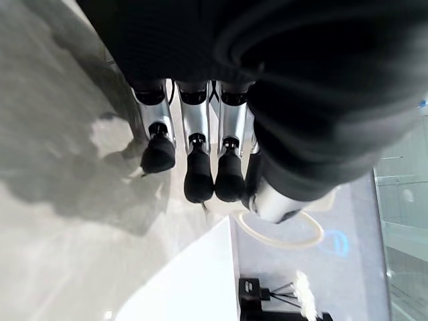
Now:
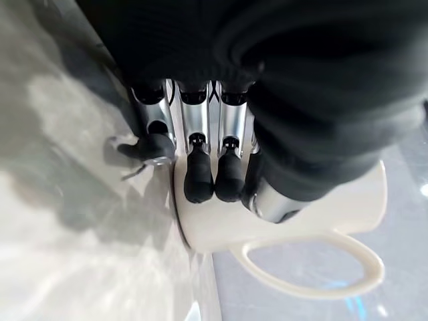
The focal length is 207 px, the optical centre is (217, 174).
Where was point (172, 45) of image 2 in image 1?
on the gripper
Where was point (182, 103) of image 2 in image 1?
on the gripper
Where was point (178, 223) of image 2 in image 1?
hidden
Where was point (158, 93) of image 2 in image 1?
on the gripper
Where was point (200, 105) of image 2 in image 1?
on the gripper
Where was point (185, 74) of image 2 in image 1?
on the gripper
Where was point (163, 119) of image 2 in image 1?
on the gripper
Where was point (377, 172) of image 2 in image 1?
hidden
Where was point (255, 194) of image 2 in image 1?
on the gripper
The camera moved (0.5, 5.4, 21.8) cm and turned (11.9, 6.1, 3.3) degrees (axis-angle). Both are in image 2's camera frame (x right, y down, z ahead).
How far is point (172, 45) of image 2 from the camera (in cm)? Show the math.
Match in image 1: it moves with the camera, so can't triangulate
Depth by eye: about 6.5 cm
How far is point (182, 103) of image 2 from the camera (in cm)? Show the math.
Match in image 1: it moves with the camera, so can't triangulate
Depth by eye: about 12.5 cm
